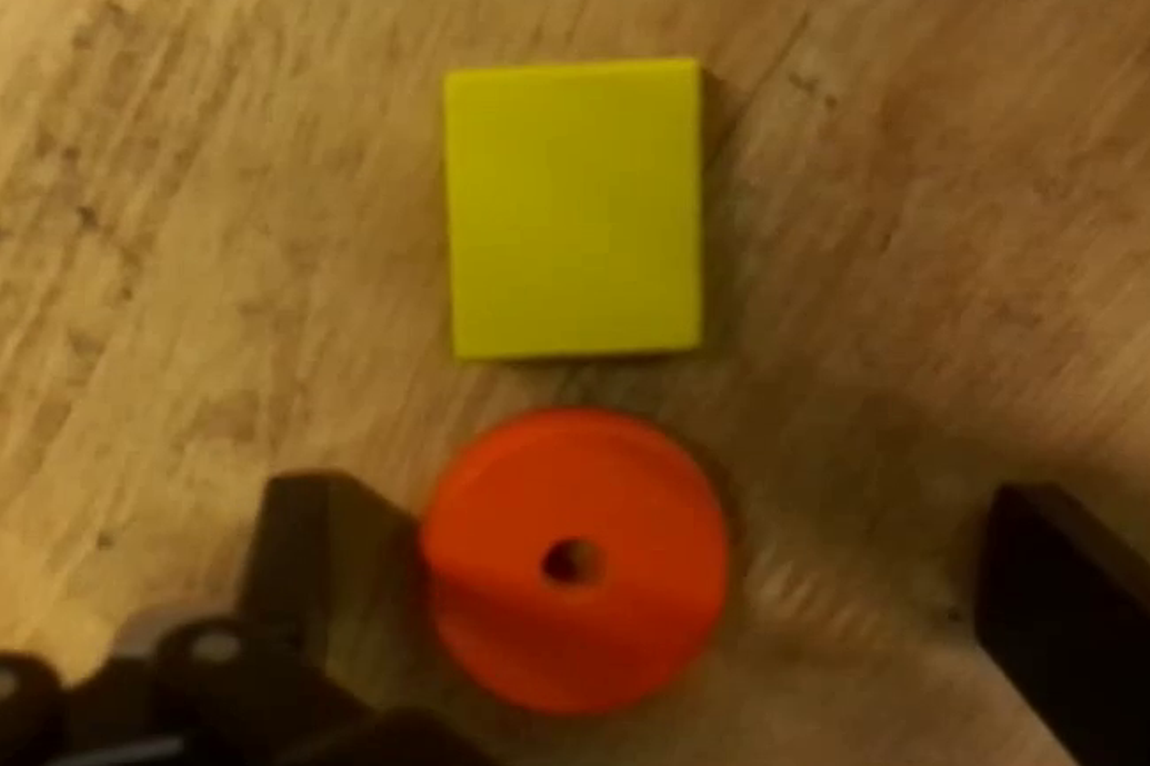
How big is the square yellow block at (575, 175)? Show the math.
Real size ≈ 3.1 cm
Edge pixels: (572, 67), (582, 355)
Size in pixels = √((582 − 572)² + (355 − 67)²) = 288 px
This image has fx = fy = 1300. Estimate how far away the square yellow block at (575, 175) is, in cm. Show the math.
Depth = focal length × real size / size in pixels = 1300 × 3.1 / 288 = 14.0 cm
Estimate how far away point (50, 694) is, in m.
0.108
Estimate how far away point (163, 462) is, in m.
0.157
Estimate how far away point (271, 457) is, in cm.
15.7
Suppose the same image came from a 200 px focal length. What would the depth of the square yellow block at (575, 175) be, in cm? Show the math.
Depth = focal length × real size / size in pixels = 200 × 3.1 / 288 = 2.2 cm
